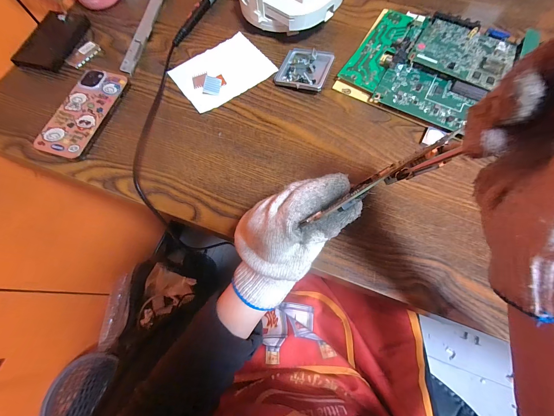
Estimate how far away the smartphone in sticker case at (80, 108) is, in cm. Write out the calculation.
Edge pixels: (113, 73), (52, 154)
Real span ≈ 13.6 cm
Apparent span = √((113 − 52)² + (154 − 73)²) = 101 px
Focal length ≈ 250 px
Depth = focal length × real span / apparent span = 250 × 13.6 / 101 = 33.7 cm
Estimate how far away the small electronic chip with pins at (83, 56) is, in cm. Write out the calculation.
Edge pixels: (68, 65), (96, 44)
Real span ≈ 5.3 cm
Apparent span = √((96 − 68)² + (65 − 44)²) = 35 px
Depth = focal length × real span / apparent span = 250 × 5.3 / 35 = 37.9 cm
